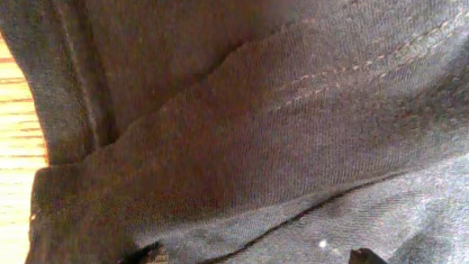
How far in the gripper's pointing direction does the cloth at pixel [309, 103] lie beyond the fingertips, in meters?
0.018 m
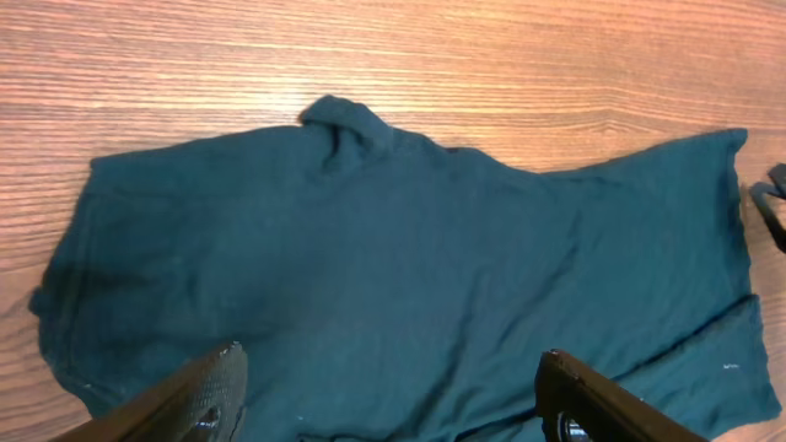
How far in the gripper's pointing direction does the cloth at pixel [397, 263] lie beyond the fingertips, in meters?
0.180 m
